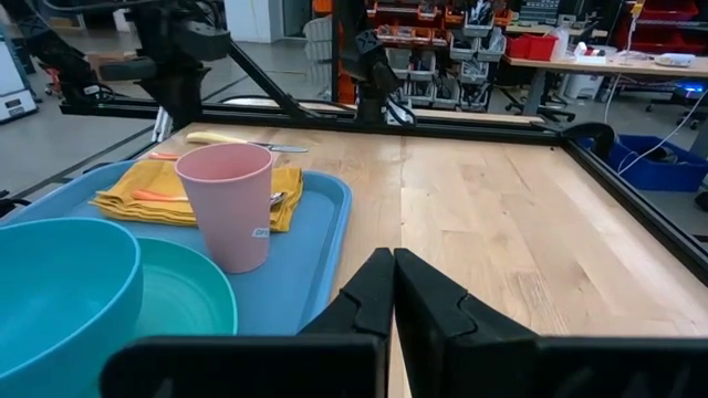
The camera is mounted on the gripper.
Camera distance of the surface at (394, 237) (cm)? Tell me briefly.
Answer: Roughly 41.1 centimeters.
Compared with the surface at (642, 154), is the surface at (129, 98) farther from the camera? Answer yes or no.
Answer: no
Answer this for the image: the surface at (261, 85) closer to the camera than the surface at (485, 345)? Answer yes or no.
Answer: no
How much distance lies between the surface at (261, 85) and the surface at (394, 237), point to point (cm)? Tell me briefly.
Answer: Roughly 44.4 centimeters in a straight line.
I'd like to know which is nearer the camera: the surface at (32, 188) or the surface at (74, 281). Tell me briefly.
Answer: The surface at (74, 281), it seems.
